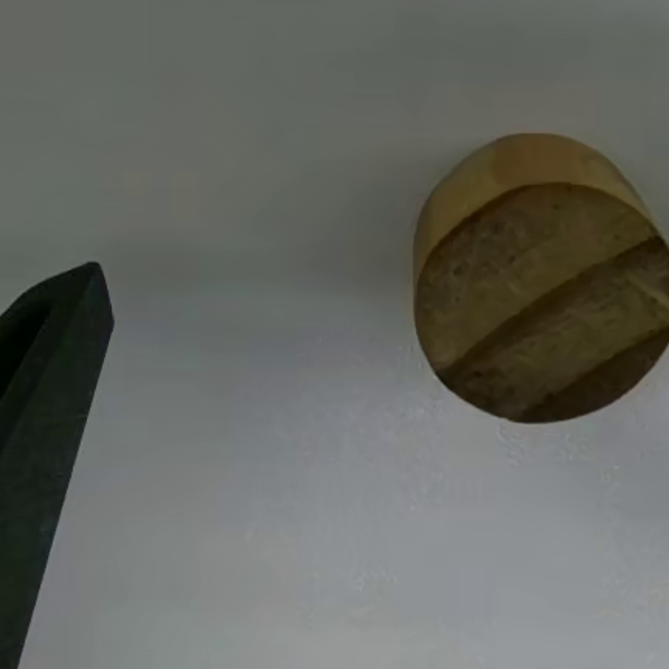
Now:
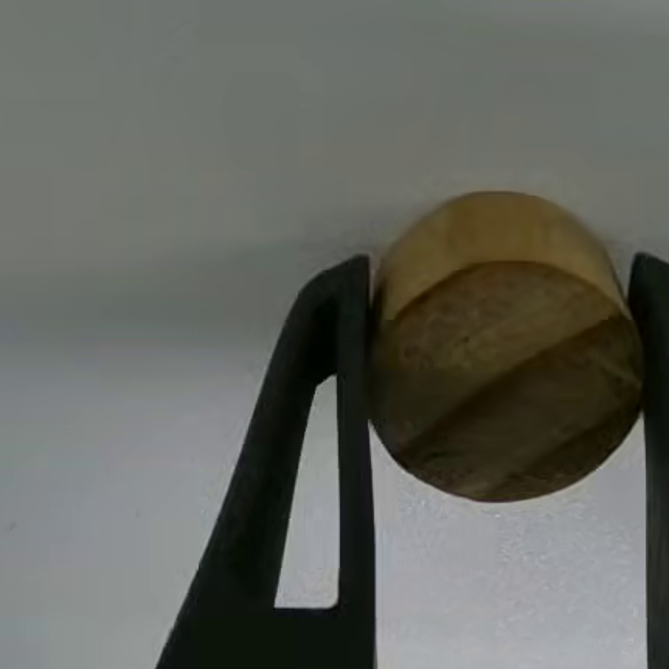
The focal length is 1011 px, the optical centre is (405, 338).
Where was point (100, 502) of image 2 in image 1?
[112, 442]
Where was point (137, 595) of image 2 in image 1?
[147, 537]
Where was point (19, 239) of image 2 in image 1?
[40, 180]
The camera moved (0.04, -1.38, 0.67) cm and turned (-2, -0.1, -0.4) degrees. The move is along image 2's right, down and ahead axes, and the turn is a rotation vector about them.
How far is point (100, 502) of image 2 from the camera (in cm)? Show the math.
In image 1: (112, 442)
Lens distortion: small
With the camera's turn undone = (112, 442) rotated by (2, 0.1, 0.4) degrees = (114, 404)
Parallax in y = 404 - 502 = -98 px
Pixels from centre = 404 - 338 = 66 px
Depth = (focal length · move down - pixels from centre · move ahead) / parallax = (1011 · (-1.38) - 66 · 0.67) / (-98) = (-1395.18 - 44.22) / (-98) = -1439.4 / (-98) = 14.7 cm
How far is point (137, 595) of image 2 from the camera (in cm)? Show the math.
In image 1: (147, 537)
Lens distortion: small
With the camera's turn undone = (147, 537) rotated by (2, 0.1, 0.4) degrees = (149, 499)
Parallax in y = 499 - 595 = -96 px
Pixels from centre = 499 - 338 = 161 px
Depth = (focal length · move down - pixels from centre · move ahead) / parallax = (1011 · (-1.38) - 161 · 0.67) / (-96) = (-1395.18 - 107.87) / (-96) = -1503.05 / (-96) = 15.7 cm
